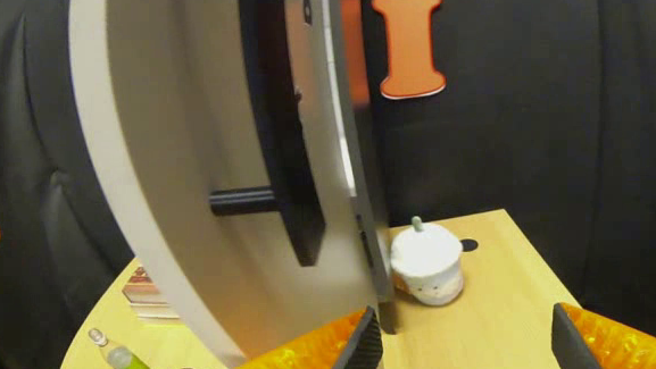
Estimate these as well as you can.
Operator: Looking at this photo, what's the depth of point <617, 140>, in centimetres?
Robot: ~84 cm
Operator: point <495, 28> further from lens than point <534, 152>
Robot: no
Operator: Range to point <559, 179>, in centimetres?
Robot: ~101 cm
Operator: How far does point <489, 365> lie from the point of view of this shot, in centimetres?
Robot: ~52 cm
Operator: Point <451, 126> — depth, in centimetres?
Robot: ~99 cm
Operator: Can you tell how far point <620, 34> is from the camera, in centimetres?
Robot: ~72 cm
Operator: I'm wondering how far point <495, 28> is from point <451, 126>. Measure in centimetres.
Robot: ~35 cm
